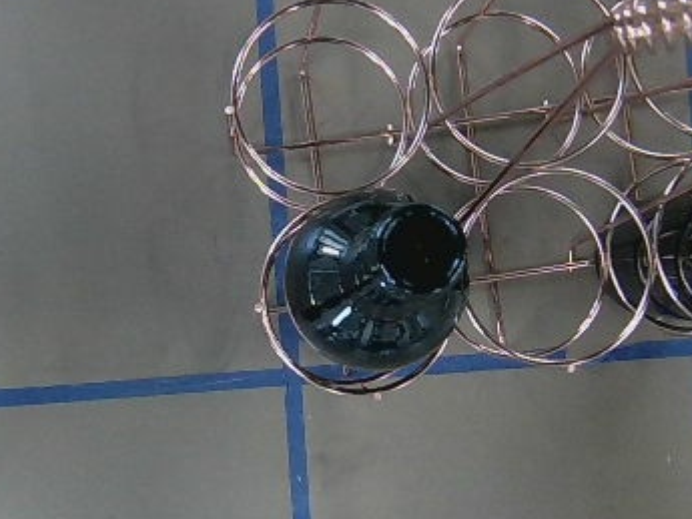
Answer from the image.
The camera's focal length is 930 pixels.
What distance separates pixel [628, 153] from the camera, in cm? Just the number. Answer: 53.4
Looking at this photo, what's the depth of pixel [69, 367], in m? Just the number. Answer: 0.504
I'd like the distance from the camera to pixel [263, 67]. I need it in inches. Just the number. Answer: 20.6
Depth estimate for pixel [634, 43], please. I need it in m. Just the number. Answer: 0.214
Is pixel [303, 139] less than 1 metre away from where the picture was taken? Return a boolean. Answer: True
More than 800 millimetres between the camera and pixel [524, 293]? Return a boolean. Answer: False
